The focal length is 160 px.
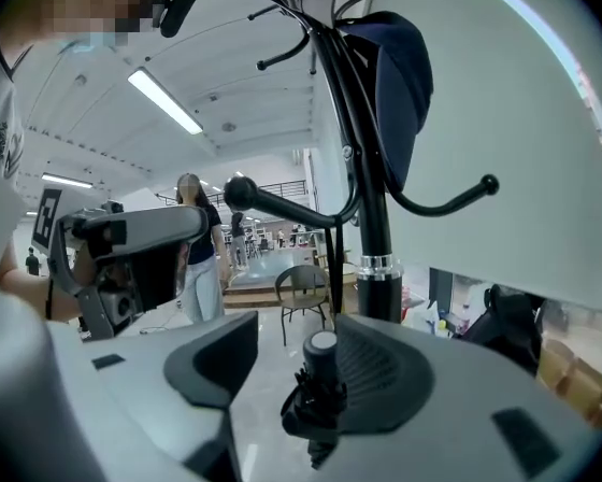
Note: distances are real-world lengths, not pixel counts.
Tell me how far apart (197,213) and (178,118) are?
2.315 meters

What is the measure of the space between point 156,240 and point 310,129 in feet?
10.847

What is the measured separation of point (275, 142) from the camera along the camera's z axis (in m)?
2.727

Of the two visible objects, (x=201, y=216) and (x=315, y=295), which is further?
(x=315, y=295)

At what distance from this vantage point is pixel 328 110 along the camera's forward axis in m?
1.719

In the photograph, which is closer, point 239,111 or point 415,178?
point 415,178

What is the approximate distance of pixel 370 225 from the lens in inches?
6.04

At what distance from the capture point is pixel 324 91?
1.586m

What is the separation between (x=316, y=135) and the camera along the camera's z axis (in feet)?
8.339

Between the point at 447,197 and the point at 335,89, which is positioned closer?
the point at 335,89

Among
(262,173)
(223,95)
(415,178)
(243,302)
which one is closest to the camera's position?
(415,178)

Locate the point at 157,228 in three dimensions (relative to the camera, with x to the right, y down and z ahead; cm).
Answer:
(-10.6, -0.9, 9.7)

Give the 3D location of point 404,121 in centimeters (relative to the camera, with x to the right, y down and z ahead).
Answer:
(8.7, -10.0, 10.4)

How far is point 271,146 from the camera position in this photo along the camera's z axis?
2.745 meters

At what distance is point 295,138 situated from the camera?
2.707m

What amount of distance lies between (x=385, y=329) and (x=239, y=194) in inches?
4.03

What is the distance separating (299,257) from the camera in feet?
11.086

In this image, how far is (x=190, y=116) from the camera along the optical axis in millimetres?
1426

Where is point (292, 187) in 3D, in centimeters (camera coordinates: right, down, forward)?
(-20.2, -132.9, 393.7)

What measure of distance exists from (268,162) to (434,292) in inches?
159.15

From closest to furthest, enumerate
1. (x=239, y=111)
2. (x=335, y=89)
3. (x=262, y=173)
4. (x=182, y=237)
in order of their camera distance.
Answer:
1. (x=182, y=237)
2. (x=335, y=89)
3. (x=239, y=111)
4. (x=262, y=173)

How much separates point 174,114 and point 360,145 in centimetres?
230.4

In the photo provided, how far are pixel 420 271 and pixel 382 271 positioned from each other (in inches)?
48.97
